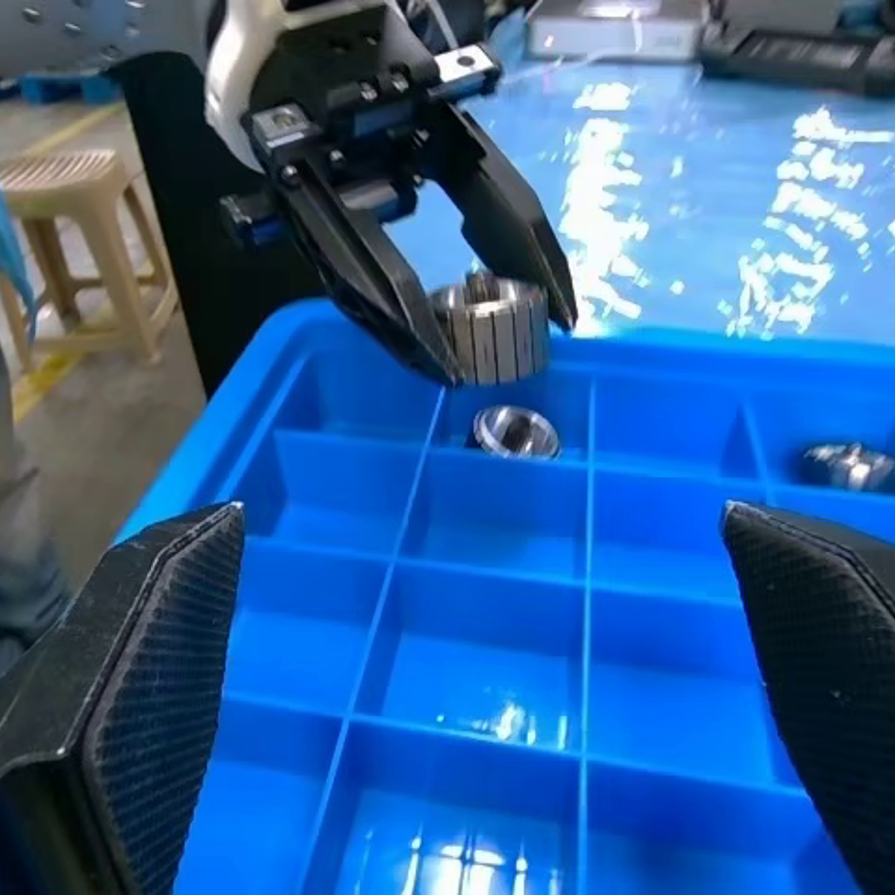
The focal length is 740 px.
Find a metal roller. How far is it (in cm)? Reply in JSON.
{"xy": [493, 317], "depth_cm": 19.1}
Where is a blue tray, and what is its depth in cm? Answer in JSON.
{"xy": [493, 685], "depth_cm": 20.9}
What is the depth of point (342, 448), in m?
0.25
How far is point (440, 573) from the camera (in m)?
0.21
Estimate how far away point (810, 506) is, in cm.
22.2
